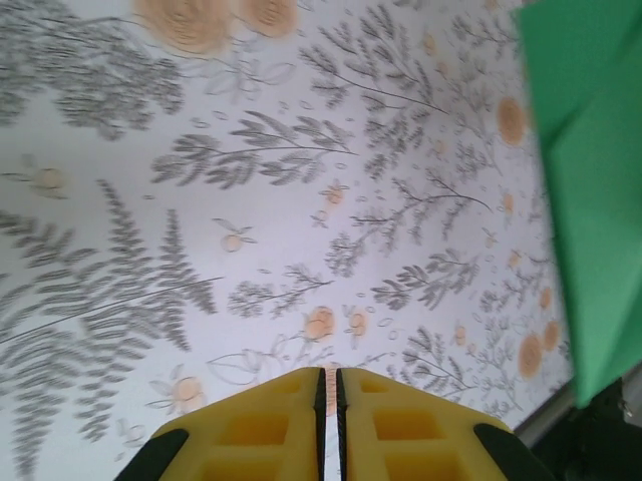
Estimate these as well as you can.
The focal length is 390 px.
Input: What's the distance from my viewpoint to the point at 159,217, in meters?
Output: 0.162
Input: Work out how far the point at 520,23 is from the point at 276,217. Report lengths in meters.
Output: 0.136
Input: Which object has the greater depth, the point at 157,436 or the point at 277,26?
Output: point at 277,26
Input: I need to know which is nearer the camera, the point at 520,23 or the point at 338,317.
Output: point at 520,23
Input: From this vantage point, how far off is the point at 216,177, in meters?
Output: 0.176
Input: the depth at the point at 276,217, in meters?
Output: 0.194
